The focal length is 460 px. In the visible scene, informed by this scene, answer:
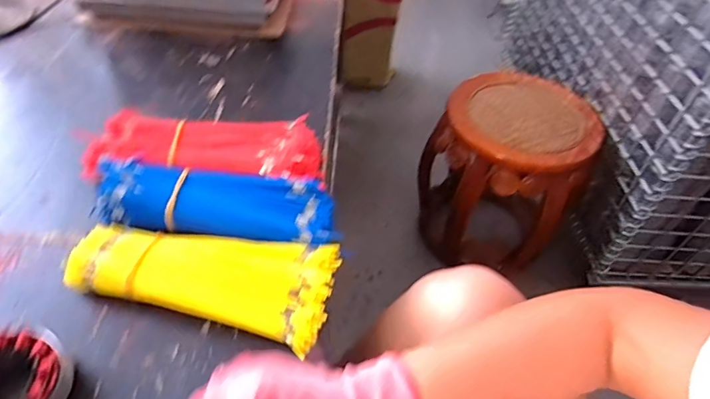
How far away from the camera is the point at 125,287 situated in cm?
42.1

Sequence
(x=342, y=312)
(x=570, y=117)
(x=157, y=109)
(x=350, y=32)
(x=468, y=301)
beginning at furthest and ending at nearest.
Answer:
1. (x=350, y=32)
2. (x=342, y=312)
3. (x=570, y=117)
4. (x=157, y=109)
5. (x=468, y=301)

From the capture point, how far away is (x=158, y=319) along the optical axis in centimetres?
42.6

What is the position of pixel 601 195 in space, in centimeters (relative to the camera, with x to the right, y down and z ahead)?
(54.7, -0.8, 102.1)

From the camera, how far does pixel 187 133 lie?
1.799 feet

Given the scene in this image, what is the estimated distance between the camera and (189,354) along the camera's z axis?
1.338 ft

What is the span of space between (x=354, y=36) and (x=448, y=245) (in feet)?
2.291

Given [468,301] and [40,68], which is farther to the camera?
[40,68]

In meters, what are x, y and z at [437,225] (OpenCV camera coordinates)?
(0.201, 0.063, 1.122)

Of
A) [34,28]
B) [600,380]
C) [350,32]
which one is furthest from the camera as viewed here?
[350,32]

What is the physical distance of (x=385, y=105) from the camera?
1.551 m

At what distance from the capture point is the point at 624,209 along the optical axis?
3.010ft

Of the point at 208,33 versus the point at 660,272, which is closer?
the point at 208,33

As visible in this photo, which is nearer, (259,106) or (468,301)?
(468,301)

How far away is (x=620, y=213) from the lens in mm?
928

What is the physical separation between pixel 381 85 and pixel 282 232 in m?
1.222

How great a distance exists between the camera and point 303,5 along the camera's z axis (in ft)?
2.781

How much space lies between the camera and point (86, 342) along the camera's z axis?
406 mm

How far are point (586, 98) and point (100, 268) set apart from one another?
103.8cm

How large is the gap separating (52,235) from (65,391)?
18.0 centimetres

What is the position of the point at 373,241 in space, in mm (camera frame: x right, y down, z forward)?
(53, 119, 1290)

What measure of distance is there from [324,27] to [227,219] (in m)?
0.531

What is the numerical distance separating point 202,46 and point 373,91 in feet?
2.905
